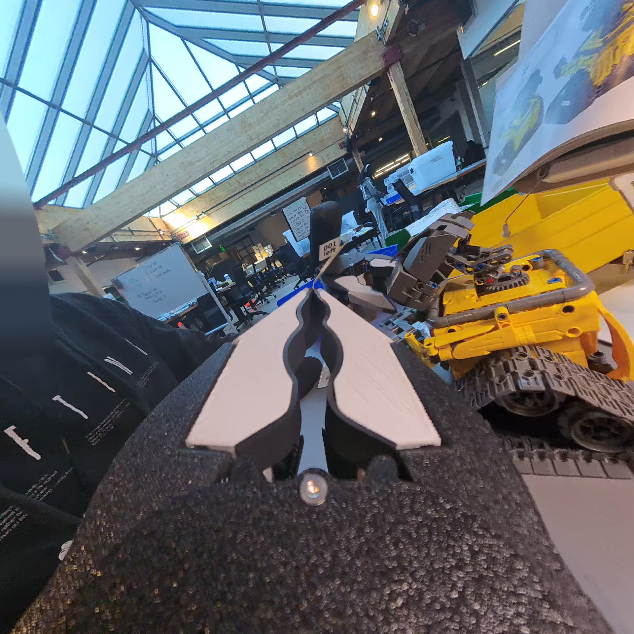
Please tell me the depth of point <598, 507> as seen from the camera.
Roughly 15.4 centimetres

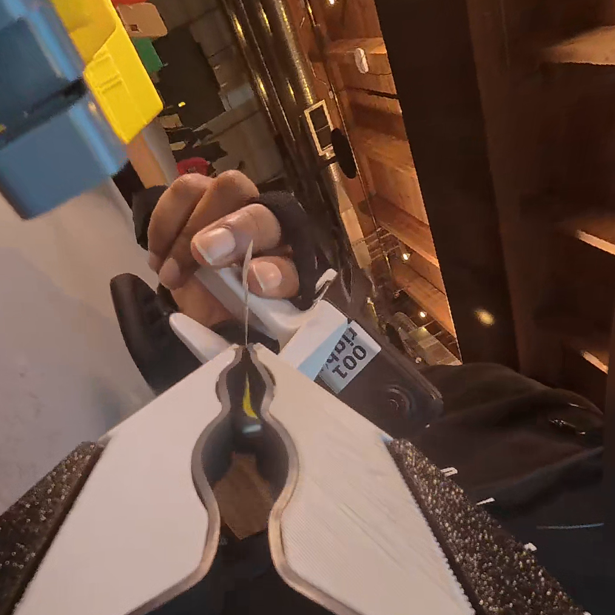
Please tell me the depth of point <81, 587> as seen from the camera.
Roughly 5.9 centimetres

